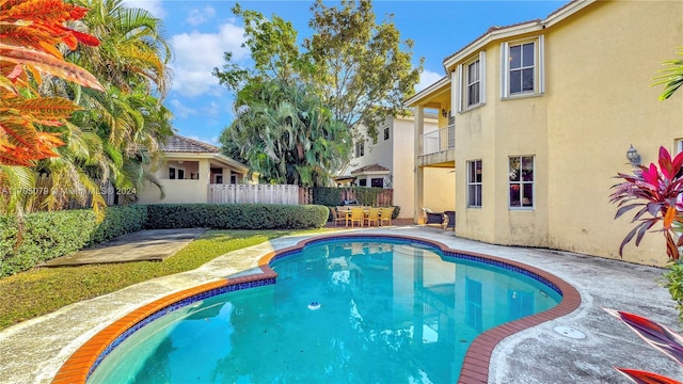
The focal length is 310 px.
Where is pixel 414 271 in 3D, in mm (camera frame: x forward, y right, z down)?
(9258, 2217, 2411)

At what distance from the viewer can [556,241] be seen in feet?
34.5

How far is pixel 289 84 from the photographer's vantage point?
19.6 metres

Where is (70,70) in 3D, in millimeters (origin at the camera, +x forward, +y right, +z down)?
(1262, -1118, -501)

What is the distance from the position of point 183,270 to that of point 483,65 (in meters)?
12.4

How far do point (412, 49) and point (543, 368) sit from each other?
73.3 feet

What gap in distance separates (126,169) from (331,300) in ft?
33.8

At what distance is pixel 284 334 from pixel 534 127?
35.1 feet

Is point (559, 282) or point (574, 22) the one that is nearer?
point (559, 282)

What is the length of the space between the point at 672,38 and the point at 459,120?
6.53 metres

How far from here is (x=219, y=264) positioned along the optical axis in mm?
8289

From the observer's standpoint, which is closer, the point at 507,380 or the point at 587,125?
the point at 507,380

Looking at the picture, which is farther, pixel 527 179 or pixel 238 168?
pixel 238 168

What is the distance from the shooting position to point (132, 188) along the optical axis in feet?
40.0

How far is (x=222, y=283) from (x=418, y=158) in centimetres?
1380

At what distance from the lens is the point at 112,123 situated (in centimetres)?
942

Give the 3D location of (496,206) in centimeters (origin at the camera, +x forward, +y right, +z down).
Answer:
(1137, 578, 54)

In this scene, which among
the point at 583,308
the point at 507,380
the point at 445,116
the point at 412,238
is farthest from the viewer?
the point at 445,116

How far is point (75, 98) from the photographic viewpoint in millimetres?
8398

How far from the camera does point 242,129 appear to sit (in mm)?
17969

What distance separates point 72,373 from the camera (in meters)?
3.37

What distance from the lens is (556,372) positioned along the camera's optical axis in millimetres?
3404

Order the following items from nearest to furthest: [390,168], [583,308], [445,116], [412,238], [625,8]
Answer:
[583,308] < [625,8] < [412,238] < [445,116] < [390,168]
